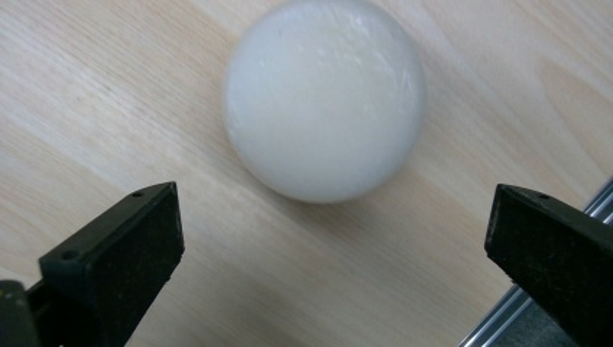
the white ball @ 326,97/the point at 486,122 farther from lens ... the point at 486,122
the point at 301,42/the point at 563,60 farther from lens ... the point at 563,60
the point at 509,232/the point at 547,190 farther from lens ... the point at 547,190
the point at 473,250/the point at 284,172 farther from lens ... the point at 473,250
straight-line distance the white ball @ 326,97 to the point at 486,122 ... 8 cm
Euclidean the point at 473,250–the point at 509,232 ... 7 cm
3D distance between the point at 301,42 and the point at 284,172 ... 4 cm
